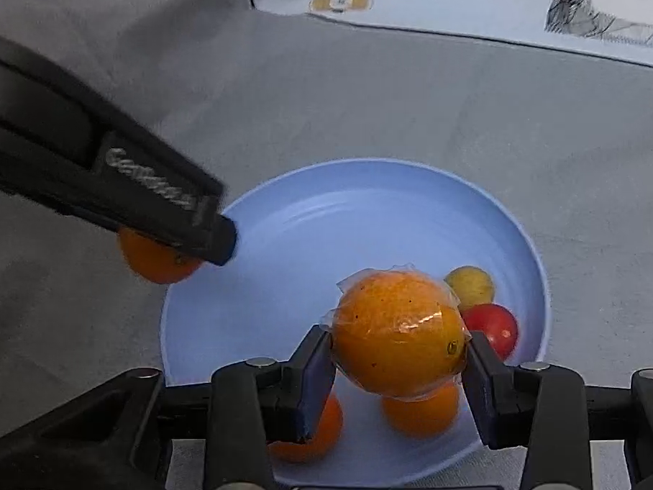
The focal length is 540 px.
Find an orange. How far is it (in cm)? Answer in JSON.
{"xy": [398, 327], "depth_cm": 12.6}
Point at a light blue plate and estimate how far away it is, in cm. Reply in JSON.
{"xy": [322, 223], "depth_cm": 31.5}
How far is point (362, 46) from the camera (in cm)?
46.6
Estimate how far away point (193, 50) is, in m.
0.428
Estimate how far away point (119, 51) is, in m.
0.343
